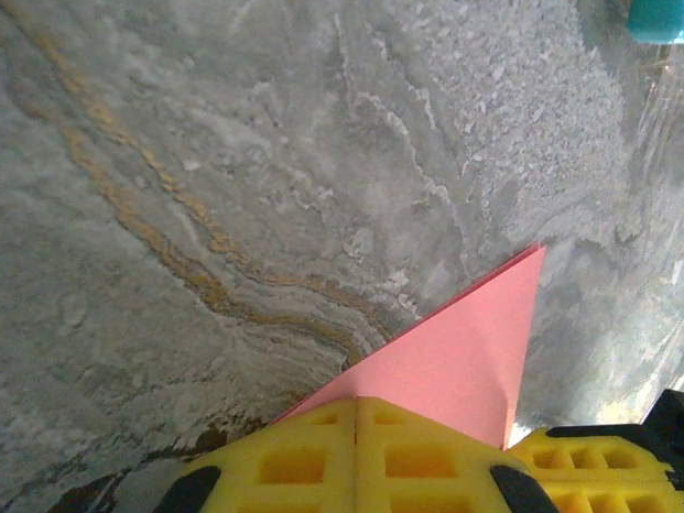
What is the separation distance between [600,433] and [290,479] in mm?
144

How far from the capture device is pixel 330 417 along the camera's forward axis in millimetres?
80

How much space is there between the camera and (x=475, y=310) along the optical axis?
0.384 feet

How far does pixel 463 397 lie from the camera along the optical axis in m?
0.130

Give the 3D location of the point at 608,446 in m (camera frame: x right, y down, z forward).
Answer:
(0.099, 0.070, 0.157)

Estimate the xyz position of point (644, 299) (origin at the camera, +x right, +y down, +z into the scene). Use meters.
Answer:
(0.189, 0.027, 0.265)

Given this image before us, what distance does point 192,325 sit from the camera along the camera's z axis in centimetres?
6.1

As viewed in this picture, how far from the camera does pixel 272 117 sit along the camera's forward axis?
60mm

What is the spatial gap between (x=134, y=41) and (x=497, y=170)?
0.082 meters

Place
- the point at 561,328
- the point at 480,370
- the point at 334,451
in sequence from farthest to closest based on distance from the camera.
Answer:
the point at 561,328 → the point at 480,370 → the point at 334,451

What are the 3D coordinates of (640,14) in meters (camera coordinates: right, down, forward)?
(0.078, -0.063, 0.111)

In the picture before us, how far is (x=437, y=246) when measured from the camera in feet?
0.315

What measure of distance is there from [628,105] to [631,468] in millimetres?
127

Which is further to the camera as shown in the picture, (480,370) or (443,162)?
(480,370)

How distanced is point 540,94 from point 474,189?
0.102 feet

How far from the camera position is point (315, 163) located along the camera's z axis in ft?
0.220

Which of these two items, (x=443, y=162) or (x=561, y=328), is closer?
(x=443, y=162)

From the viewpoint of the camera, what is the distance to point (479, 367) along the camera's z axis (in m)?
0.130

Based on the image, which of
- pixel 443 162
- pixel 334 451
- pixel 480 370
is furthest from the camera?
pixel 480 370

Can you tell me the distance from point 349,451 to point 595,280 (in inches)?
6.24

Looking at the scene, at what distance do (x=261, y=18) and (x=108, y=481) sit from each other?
0.217ft

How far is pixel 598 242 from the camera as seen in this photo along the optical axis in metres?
0.170
